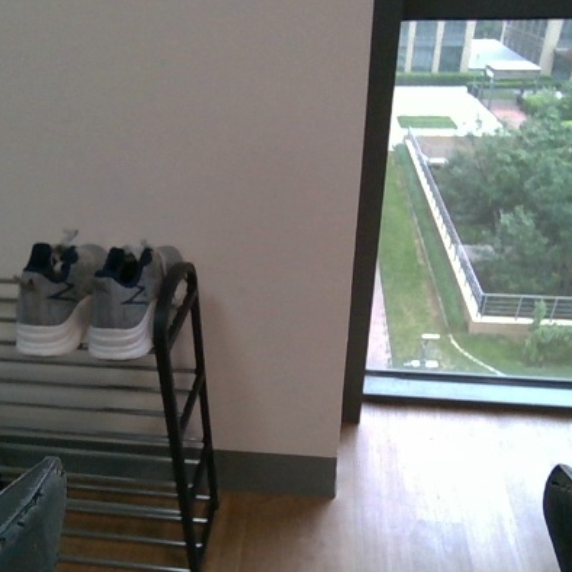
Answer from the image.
Q: Which vertical rule-of-thirds line is the sneaker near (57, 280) farther from: left or right?
A: Right.
Q: If I flick the sneaker sideways toward whichever left-or-right border of the image is farthest, does it go right or left?
A: Right.
